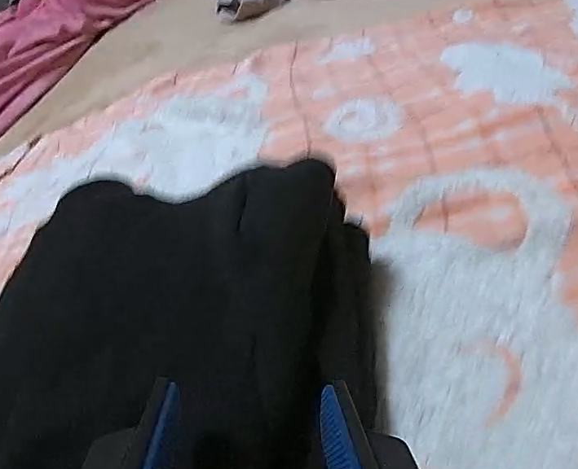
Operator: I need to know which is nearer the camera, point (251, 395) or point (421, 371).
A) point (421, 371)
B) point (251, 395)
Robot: B) point (251, 395)
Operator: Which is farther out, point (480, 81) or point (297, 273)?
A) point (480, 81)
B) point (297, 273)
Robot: A) point (480, 81)
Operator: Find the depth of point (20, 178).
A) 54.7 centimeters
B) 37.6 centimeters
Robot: A) 54.7 centimeters
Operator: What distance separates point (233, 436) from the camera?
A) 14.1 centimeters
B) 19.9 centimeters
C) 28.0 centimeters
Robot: A) 14.1 centimeters
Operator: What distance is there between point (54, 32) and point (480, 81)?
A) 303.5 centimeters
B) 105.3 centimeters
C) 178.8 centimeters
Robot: B) 105.3 centimeters
